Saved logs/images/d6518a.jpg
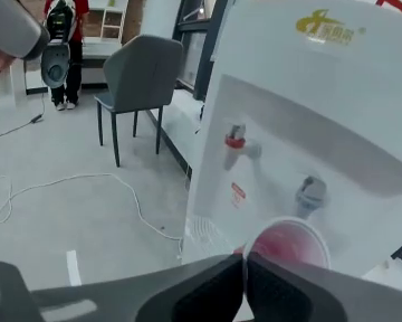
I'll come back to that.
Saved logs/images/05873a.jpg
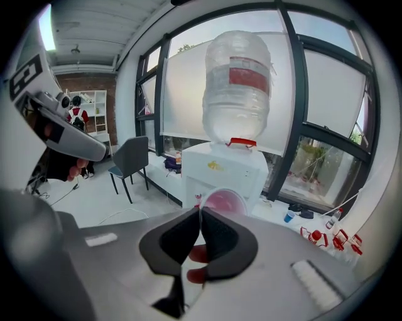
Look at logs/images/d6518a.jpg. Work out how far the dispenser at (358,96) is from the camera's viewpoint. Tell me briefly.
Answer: The camera is 3.3 inches from the dispenser at (358,96).
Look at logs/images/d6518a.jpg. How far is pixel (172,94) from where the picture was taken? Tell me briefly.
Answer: That's 42.3 inches.
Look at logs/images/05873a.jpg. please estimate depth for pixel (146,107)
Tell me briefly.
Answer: Maybe 64.9 inches.
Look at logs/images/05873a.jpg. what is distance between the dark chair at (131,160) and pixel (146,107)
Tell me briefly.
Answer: Close to 57.1 inches.
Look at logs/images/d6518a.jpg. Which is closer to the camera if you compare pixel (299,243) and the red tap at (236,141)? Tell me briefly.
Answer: Pixel (299,243) is nearer.
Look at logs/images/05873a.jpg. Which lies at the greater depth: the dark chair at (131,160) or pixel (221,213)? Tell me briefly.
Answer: The dark chair at (131,160), it's more distant.
